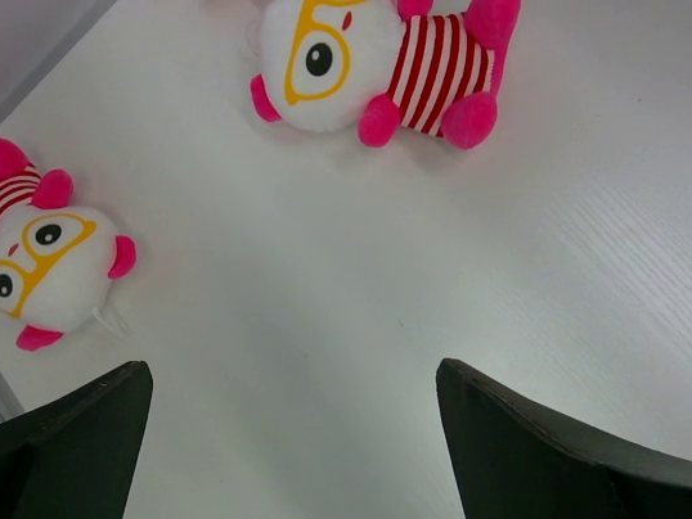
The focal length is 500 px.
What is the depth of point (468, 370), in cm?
13.1
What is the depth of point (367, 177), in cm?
43.0
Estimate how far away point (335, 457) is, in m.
0.430
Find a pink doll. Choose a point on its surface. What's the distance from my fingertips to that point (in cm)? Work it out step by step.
Where the fingertips would meet: pixel (291, 373), depth ≈ 14.9 cm
Pink doll: pixel (346, 63), depth ≈ 36.3 cm
Forward = object depth - fingertip depth = 36.3 - 14.9 = 21.4 cm
Right of the fingertips ≈ 4.1 cm
Down from the fingertips ≈ -19.8 cm
Straight-line distance = sqrt(forward^2 + right^2 + down^2) = sqrt(21.4^2 + 4.1^2 + (-19.8)^2) = 29.4 cm
